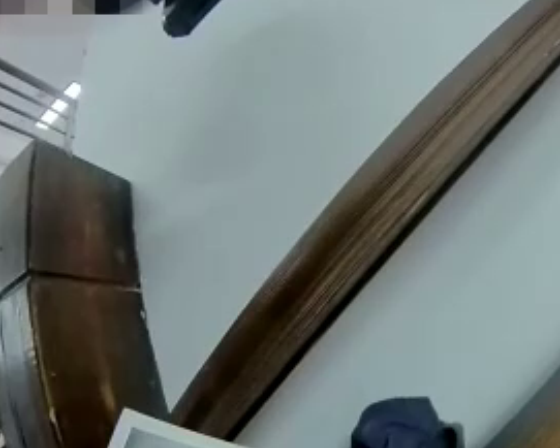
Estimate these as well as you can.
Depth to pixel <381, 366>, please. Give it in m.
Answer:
I'd estimate 0.251 meters.
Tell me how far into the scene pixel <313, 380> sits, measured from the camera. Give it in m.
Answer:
Maybe 0.273 meters.
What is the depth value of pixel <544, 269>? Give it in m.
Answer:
About 0.210 meters.
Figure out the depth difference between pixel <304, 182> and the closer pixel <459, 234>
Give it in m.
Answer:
Pixel <304, 182> is 0.073 meters farther back.
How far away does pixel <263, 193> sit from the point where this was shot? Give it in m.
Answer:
Depth: 0.344 meters.
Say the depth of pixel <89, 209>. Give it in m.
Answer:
0.366 meters or so.
